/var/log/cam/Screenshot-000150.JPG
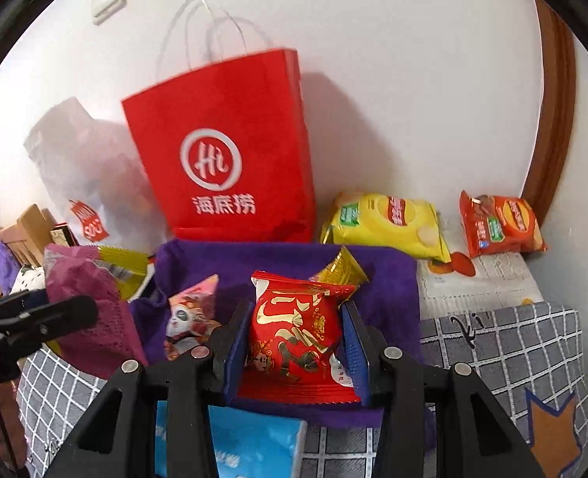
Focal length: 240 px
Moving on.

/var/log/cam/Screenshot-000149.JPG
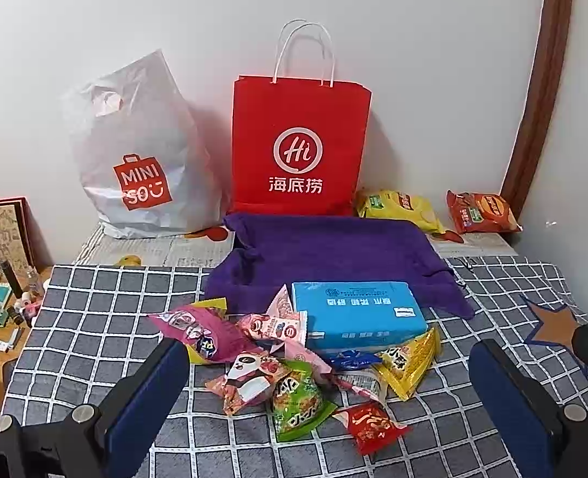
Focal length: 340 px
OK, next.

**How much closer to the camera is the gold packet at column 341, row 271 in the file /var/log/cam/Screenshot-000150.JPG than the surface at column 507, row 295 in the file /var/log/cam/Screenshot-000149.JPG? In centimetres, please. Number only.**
24.8

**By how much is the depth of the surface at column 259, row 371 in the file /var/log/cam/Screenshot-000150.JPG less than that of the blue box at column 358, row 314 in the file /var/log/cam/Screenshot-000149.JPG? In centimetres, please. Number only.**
28.6

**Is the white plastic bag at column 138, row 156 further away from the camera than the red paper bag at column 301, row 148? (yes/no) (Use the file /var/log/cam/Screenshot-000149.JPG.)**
No

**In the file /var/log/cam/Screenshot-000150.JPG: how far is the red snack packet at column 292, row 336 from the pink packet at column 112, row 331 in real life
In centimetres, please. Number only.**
11.1

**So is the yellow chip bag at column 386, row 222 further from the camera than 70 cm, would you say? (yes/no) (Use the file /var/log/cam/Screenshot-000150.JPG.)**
No

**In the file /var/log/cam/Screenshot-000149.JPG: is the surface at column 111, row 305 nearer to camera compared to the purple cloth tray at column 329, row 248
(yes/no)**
Yes

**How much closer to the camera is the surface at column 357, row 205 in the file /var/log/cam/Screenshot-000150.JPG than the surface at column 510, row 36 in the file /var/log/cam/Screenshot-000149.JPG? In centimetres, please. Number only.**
20.7

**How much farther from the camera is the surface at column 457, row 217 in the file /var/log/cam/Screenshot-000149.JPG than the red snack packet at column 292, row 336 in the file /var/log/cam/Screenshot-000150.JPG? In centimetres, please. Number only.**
61.0

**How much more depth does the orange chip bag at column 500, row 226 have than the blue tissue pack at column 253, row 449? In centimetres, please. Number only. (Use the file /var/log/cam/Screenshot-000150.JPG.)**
17.1

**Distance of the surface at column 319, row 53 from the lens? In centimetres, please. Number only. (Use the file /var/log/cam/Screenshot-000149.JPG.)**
57.4

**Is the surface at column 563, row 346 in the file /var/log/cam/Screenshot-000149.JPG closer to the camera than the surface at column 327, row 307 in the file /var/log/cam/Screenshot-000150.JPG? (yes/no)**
No

